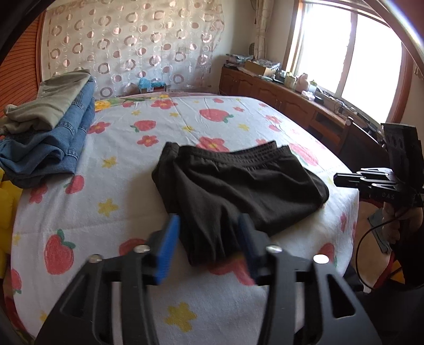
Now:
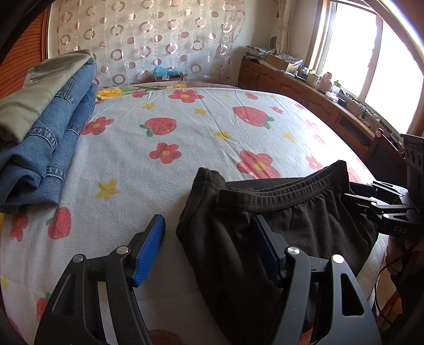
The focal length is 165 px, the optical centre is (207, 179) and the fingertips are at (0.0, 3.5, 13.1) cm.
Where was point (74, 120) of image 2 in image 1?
[83, 122]
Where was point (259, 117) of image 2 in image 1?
[220, 115]
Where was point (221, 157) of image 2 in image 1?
[185, 141]
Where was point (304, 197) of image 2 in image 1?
[245, 164]
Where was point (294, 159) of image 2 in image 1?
[243, 141]
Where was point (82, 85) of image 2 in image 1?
[87, 97]
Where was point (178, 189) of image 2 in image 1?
[155, 158]
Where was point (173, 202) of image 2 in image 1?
[151, 165]
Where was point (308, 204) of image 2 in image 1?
[249, 169]
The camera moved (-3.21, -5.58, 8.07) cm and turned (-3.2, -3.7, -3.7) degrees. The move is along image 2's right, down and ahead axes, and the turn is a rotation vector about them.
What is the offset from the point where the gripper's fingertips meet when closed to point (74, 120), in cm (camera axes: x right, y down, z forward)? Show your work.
Match in image 1: (83, 122)
Lens distortion: too large to triangulate
Depth ≈ 15.6 cm
Right of the camera ≈ -17.9 cm
Down from the camera ≈ -7.9 cm
Offset = (right, down, depth) - fingertips = (-17.9, -7.9, 15.6) - (0.0, 3.5, 13.1) = (-17.9, -11.4, 2.5) cm
Would the fingertips close on that exact spot? no
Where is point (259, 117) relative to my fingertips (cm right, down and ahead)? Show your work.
Match in image 1: (220, 115)
Lens distortion: too large to triangulate
Depth ≈ 28.4 cm
Right of the camera ≈ 9.8 cm
Down from the camera ≈ -11.7 cm
Offset = (right, down, depth) - fingertips = (9.8, -11.7, 28.4) - (0.0, 3.5, 13.1) = (9.8, -15.2, 15.3) cm
Would the fingertips close on that exact spot? no
